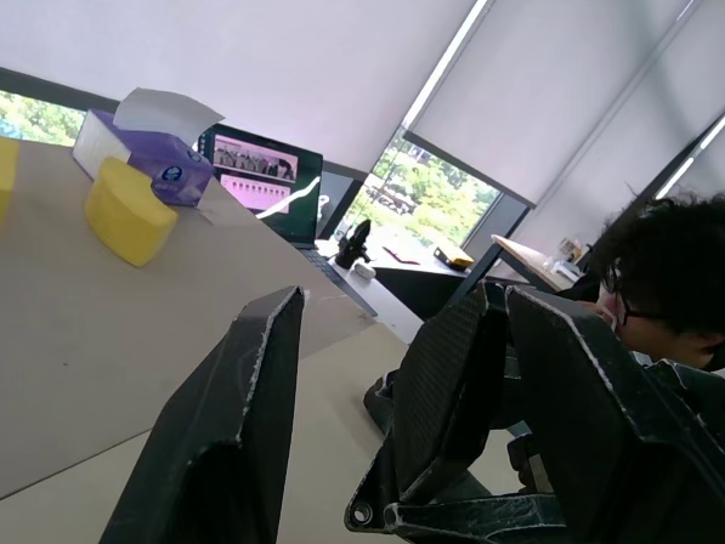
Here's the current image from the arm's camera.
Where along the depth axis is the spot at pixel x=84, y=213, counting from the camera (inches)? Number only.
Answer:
18.9
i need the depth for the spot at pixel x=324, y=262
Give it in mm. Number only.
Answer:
1166
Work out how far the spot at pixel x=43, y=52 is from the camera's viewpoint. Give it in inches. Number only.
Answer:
24.4
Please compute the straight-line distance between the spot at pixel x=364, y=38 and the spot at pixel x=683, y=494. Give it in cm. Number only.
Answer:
122.3
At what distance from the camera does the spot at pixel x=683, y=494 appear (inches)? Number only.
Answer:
2.3
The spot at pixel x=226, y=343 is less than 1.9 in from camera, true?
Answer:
Nope
